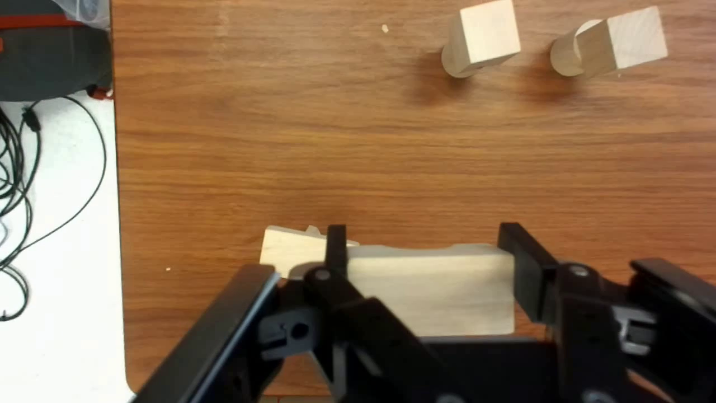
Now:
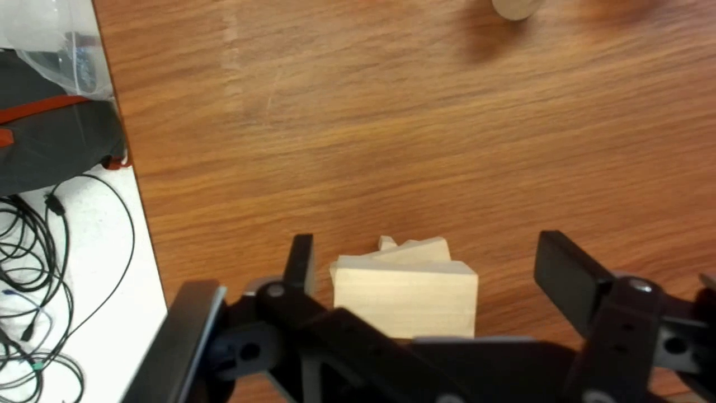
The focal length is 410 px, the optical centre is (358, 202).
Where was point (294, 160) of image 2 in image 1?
[252, 148]
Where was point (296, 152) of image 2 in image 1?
[255, 142]
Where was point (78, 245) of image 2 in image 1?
[47, 165]
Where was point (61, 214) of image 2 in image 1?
[36, 130]
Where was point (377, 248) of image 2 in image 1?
[303, 232]
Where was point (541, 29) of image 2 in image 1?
[474, 89]
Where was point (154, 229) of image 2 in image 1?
[122, 178]
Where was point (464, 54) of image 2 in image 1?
[409, 94]
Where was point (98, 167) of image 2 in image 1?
[83, 92]
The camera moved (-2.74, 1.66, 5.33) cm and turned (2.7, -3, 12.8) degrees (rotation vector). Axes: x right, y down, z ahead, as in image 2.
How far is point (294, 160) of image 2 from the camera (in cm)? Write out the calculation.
Match in image 1: (252, 148)
Lens distortion: small
Without the rotation = (252, 148) rotated by (-2.7, 3, -12.8) degrees = (268, 190)
Disparity in y = 190 - 160 = 30 px
Pixels from centre = 190 - 202 = -12 px
Depth = (focal length * move down - pixels from centre * move ahead) / disparity = (410 * 1.66 - (-12) * 5.33) / 30 = (680.6 - (-63.96)) / 30 = 744.56 / 30 = 24.8 cm
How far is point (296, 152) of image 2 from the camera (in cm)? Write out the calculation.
Match in image 1: (255, 142)
Lens distortion: small
Without the rotation = (255, 142) rotated by (-2.7, 3, -12.8) degrees = (269, 184)
Disparity in y = 184 - 152 = 32 px
Pixels from centre = 184 - 202 = -18 px
Depth = (focal length * move down - pixels from centre * move ahead) / disparity = (410 * 1.66 - (-18) * 5.33) / 32 = (680.6 - (-95.94)) / 32 = 776.54 / 32 = 24.3 cm
